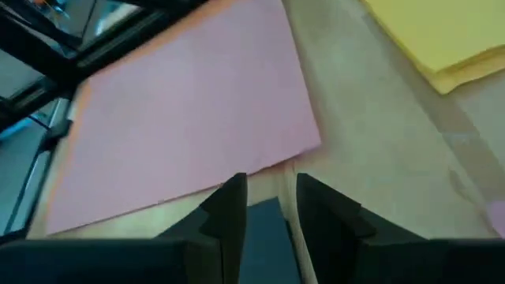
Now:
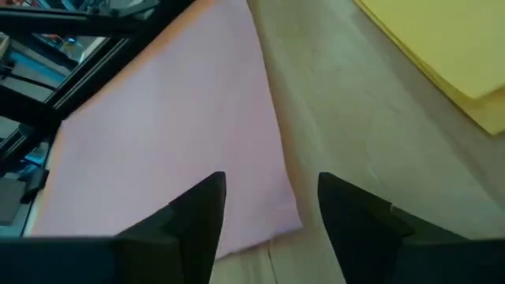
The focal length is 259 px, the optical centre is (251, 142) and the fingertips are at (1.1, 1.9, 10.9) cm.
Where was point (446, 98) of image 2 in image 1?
[418, 70]
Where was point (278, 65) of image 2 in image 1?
[304, 46]
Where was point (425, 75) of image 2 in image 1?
[406, 56]
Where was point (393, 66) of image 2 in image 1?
[386, 50]
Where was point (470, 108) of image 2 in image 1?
[432, 77]
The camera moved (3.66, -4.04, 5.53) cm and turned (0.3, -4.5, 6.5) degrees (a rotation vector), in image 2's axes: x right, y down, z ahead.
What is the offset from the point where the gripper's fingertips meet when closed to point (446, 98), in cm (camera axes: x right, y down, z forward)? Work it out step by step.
In image 1: (418, 70)
Lens distortion: small
Without the rotation = (418, 70) rotated by (-0.3, 4.5, -6.5) degrees = (438, 47)
Shift in y = 47 - 98 = -51 px
Pixels from centre = 47 - 142 = -95 px
Depth = (focal length * move down - pixels from centre * move ahead) / shift = (259 * (-4.04) - (-95) * 5.53) / (-51) = (-1046.36 - (-525.35)) / (-51) = -521.01 / (-51) = 10.2 cm
Right of the camera ≈ 7.8 cm
Down from the camera ≈ -1.8 cm
From the fingertips = (right, down, depth) - fingertips = (7.8, -1.8, 10.2) - (1.1, 1.9, 10.9) = (6.7, -3.7, -0.7) cm
Between the fingers? no
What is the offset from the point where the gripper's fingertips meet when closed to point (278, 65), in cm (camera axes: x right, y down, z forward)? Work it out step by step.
In image 1: (304, 46)
Lens distortion: small
Without the rotation = (304, 46) rotated by (-0.3, 4.5, -6.5) degrees = (314, 39)
Shift in x = 314 - 278 = 36 px
Pixels from centre = 314 - 251 = 63 px
Depth = (focal length * move right - pixels from centre * move ahead) / shift = (259 * 3.66 - 63 * 5.53) / 36 = (947.94 - 348.39) / 36 = 599.55 / 36 = 16.7 cm
Right of the camera = (x - centre x) * depth / focal length = (278 - 251) * 16.7 / 259 = 1.7 cm
Down from the camera = (y - centre y) * depth / focal length = (65 - 142) * 16.7 / 259 = -5.0 cm
From the fingertips = (right, down, depth) - fingertips = (1.7, -5.0, 16.7) - (1.1, 1.9, 10.9) = (0.6, -6.9, 5.8) cm
Between the fingers? no
